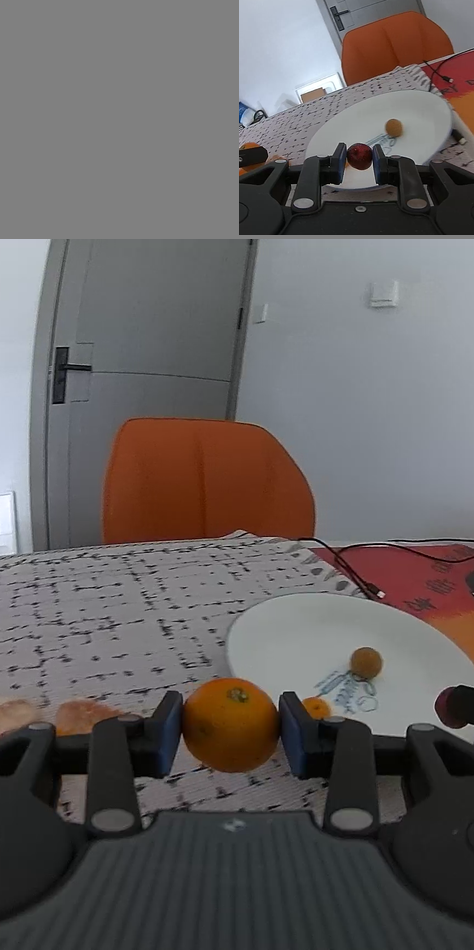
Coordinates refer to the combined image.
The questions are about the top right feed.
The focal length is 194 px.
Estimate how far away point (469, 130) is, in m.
0.219
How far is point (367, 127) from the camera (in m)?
0.316
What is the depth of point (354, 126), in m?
0.321
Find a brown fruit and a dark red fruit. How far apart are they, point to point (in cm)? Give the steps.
Brown fruit: at (394, 127), depth ≈ 26.6 cm
Dark red fruit: at (360, 156), depth ≈ 12.2 cm
Gap across the image ≈ 4.7 cm
Depth gap = 26.6 − 12.2 = 14.4 cm
Total distance = √(gap across the image² + depth gap²) = √(4.7² + 14.4²) = 15.1 cm
